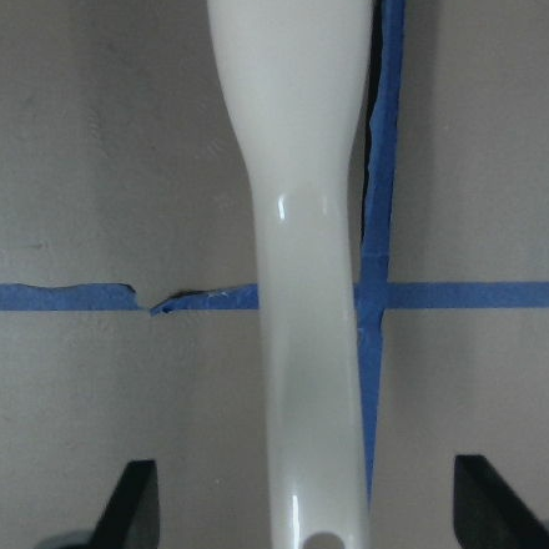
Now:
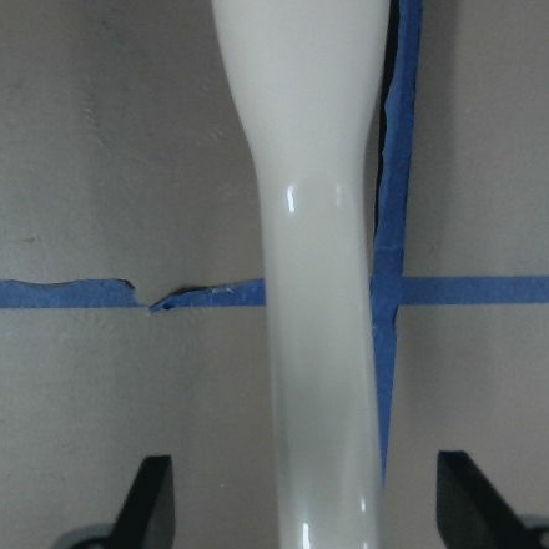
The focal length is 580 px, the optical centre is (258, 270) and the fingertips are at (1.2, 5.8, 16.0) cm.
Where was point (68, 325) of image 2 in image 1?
[72, 326]
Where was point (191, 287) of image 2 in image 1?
[189, 291]
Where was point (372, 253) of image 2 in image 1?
[358, 260]
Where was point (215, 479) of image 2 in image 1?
[210, 476]
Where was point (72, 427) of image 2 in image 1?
[75, 424]
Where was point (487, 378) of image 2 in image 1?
[468, 379]
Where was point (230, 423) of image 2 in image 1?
[225, 421]
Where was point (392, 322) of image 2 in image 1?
[378, 325]
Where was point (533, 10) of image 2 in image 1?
[507, 36]
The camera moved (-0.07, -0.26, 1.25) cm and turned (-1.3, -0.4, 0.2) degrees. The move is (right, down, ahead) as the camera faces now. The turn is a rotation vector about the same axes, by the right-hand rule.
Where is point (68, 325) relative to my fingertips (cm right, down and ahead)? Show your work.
Same point in image 1: (72, 326)
Lens distortion: small, but the shift is too small to rely on once the turn is undone
Estimated depth ≈ 19.5 cm
Right of the camera = (x - centre x) × depth / focal length = (68 - 258) × 19.5 / 580 = -6.4 cm
Down from the camera = (y - centre y) × depth / focal length = (325 - 270) × 19.5 / 580 = 1.8 cm
From the fingertips = (right, down, depth) - fingertips = (-6.4, 1.8, 19.5) - (1.2, 5.8, 16.0) = (-7.6, -4.0, 3.5) cm
Between the fingers? no
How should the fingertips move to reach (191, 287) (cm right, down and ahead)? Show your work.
Same point in image 1: (189, 291)
Lens distortion: small
Corrected for the turn = (189, 291) rotated by (1.3, 0.4, -0.2) degrees = (193, 278)
Parallax in y = 278 - 287 = -9 px, too small to triangulate
Estimated depth ≈ 19.2 cm
Right of the camera = (x - centre x) × depth / focal length = (191 - 258) × 19.2 / 580 = -2.2 cm
Down from the camera = (y - centre y) × depth / focal length = (287 - 270) × 19.2 / 580 = 0.6 cm
From the fingertips = (right, down, depth) - fingertips = (-2.2, 0.6, 19.2) - (1.2, 5.8, 16.0) = (-3.4, -5.2, 3.2) cm
Between the fingers? no
